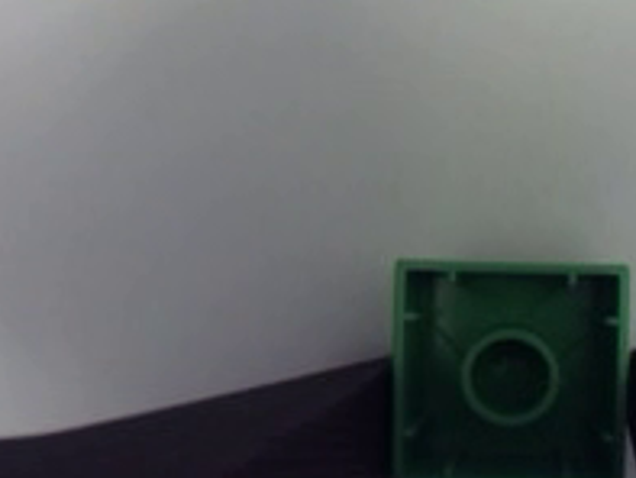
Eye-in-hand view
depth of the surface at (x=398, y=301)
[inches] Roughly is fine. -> 5 inches.
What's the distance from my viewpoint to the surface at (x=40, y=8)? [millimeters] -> 150 millimeters.
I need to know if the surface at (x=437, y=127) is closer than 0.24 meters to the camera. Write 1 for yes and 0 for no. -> 1
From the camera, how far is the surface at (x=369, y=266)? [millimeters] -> 126 millimeters.
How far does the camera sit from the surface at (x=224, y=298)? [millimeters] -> 133 millimeters.
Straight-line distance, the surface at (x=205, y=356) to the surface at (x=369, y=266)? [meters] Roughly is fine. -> 0.04 meters.
